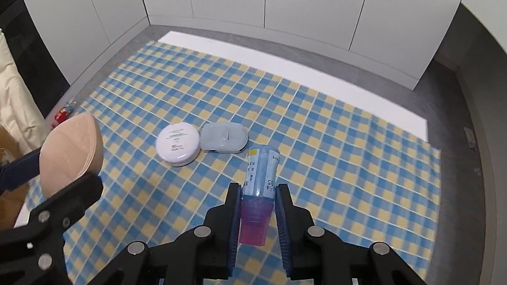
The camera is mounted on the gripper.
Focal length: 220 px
Estimate the physical length of the pale grey-blue case seen at [224, 137] from the picture. Measure in cm. Roughly is fine. Write numbers in words. -> six centimetres
Which one's further back, the small tube seen at [259, 191] or the pale grey-blue case seen at [224, 137]? -> the pale grey-blue case
What's the camera's distance to the white round compact seen at [177, 143], in cm? Roughly is fine. Write numbers in words. -> twenty-four centimetres
